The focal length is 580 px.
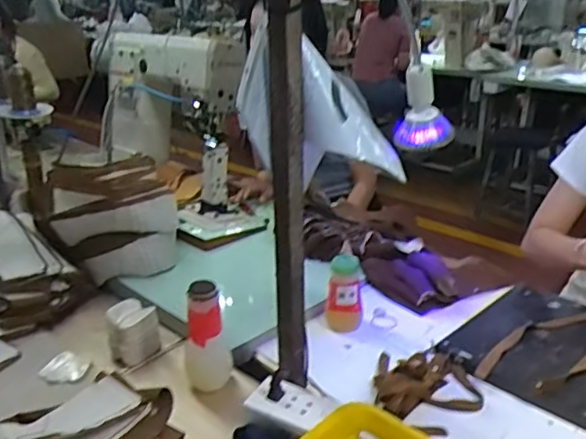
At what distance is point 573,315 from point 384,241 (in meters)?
0.372

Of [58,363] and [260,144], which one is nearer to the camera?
[260,144]

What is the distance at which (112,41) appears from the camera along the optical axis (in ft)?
4.997

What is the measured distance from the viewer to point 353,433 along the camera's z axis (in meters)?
0.752

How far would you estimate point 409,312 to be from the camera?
41.00 inches

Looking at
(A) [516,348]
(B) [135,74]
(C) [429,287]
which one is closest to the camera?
(A) [516,348]

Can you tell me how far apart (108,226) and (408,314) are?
59.3cm

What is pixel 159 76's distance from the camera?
1.496 m

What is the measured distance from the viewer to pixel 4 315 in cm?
100.1

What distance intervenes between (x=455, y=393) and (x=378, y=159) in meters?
0.368

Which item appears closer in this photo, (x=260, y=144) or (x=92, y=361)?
(x=260, y=144)

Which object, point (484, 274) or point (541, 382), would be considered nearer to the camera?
point (541, 382)

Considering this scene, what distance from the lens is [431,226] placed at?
4.336 ft

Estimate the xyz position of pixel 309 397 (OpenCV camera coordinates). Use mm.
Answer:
(23, 246, 801)

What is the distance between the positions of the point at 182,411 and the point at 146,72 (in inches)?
38.30

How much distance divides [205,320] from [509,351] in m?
0.464

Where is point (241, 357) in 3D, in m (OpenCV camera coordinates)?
(-0.080, 0.217, 0.909)

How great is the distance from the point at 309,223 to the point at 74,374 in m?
0.527

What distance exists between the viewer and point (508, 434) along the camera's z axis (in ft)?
2.523

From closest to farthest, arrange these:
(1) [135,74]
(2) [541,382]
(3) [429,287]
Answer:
1. (2) [541,382]
2. (3) [429,287]
3. (1) [135,74]

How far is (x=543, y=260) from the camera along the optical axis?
1074mm

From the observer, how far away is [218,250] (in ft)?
4.363

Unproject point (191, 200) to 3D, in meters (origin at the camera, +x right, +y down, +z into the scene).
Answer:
(-0.249, -0.047, 1.421)
